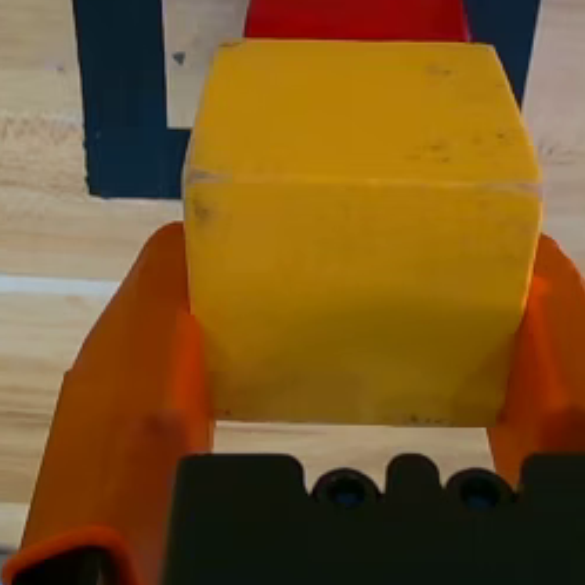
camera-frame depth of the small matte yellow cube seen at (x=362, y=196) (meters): 0.109
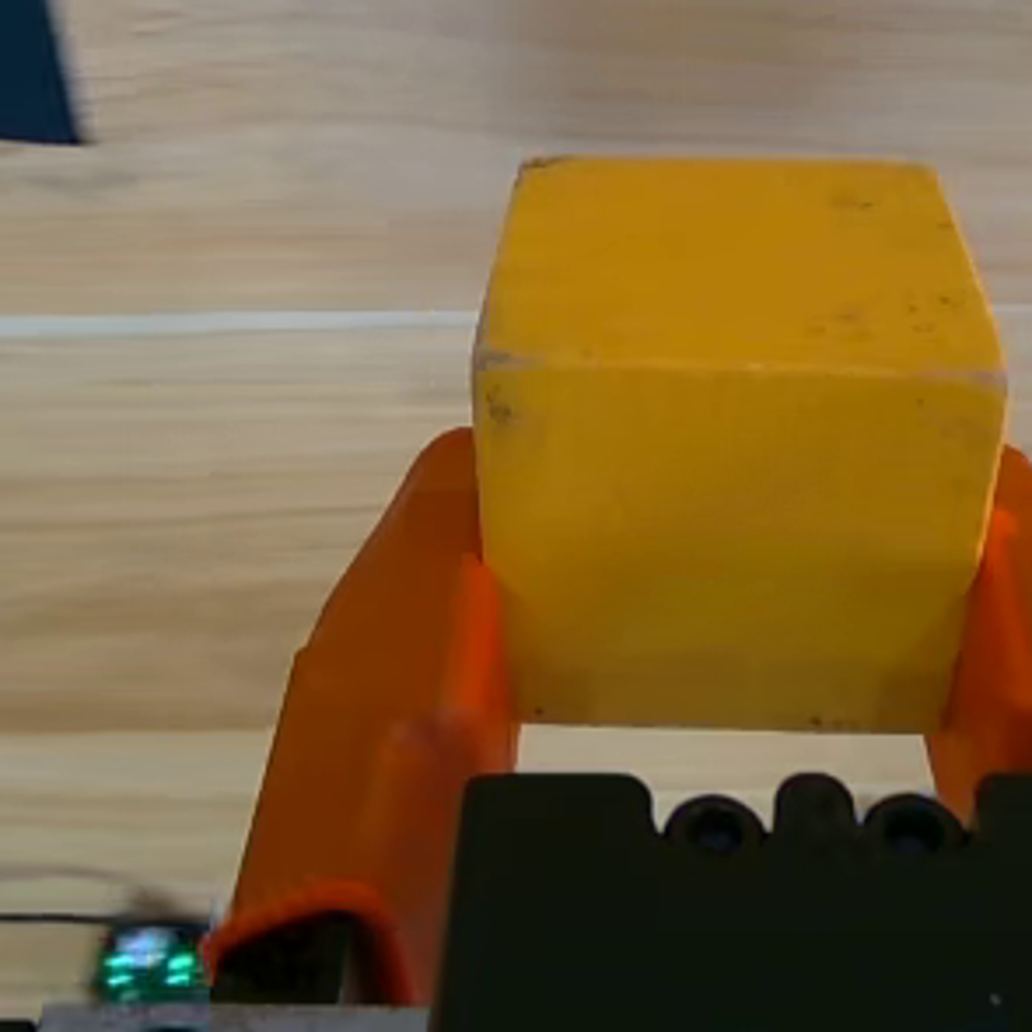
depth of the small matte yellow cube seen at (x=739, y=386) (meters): 0.109
